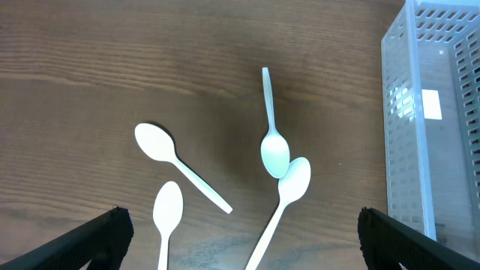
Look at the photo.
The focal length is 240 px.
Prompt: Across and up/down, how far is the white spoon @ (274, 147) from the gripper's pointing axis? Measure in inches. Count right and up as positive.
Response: (1.7, -3.2)

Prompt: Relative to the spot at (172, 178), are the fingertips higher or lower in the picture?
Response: lower

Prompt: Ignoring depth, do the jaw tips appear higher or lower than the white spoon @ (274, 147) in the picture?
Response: lower

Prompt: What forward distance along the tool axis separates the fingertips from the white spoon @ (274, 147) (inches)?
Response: 8.2

